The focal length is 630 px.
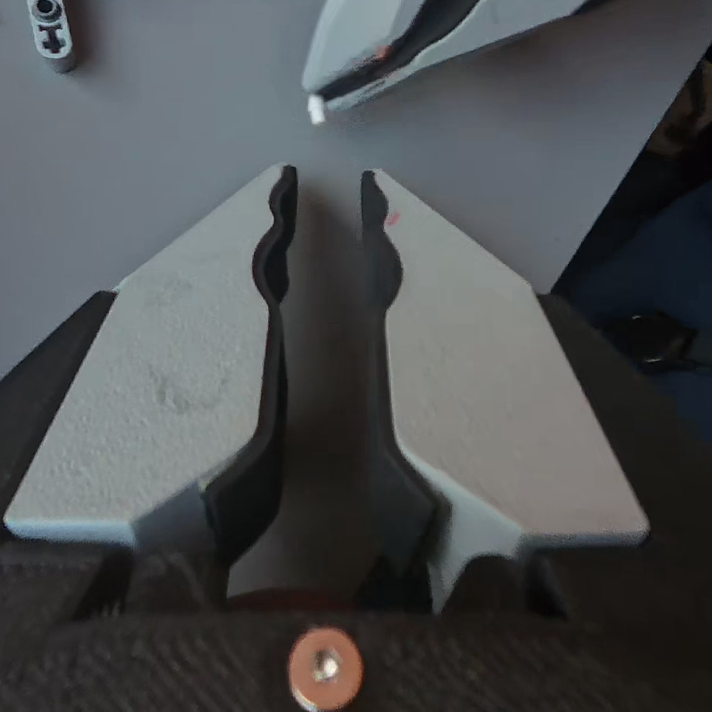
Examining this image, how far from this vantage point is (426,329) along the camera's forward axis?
9.0 cm

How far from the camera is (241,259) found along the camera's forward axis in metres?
0.099

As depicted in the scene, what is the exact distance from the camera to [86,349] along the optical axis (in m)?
0.085

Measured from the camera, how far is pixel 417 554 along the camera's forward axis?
8.2 centimetres

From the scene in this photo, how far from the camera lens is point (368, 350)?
0.520 feet

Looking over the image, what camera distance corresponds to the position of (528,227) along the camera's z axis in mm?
186

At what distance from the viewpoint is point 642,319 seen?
282mm

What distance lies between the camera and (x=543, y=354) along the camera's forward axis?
87 mm
